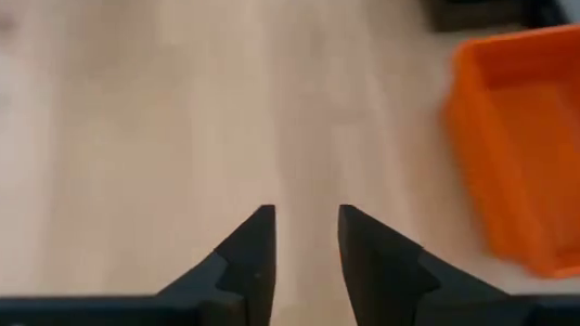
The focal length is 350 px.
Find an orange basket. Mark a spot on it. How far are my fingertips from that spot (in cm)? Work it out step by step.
Where the fingertips would meet: pixel (312, 227), depth ~ 10.9 cm
Orange basket: pixel (535, 106), depth ~ 29.0 cm
Forward = object depth - fingertip depth = 29.0 - 10.9 = 18.1 cm
Right of the fingertips ~ 20.4 cm
Down from the fingertips ~ -6.9 cm
Distance = sqrt(forward**2 + right**2 + down**2) = sqrt(18.1**2 + 20.4**2 + (-6.9)**2) = 28.1 cm
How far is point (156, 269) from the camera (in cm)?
27.2
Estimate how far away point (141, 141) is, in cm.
30.9
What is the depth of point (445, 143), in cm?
29.5
